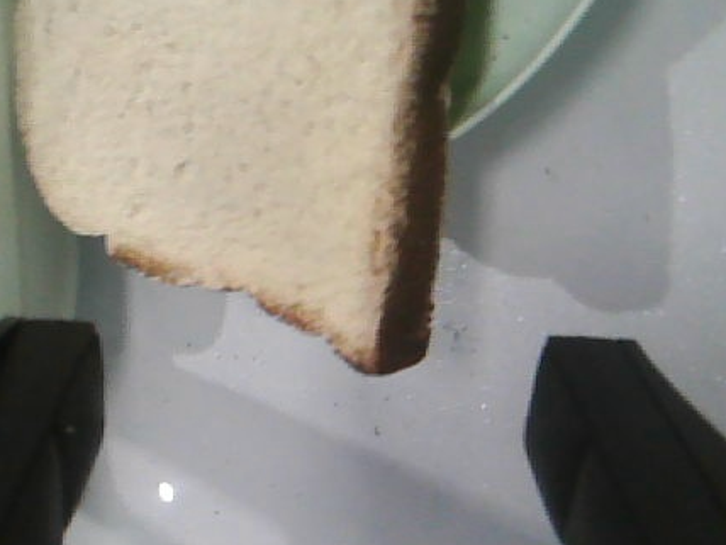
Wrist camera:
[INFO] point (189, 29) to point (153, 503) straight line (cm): 19
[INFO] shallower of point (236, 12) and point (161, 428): point (236, 12)
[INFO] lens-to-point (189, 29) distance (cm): 19
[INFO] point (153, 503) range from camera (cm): 31
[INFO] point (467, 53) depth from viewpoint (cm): 18
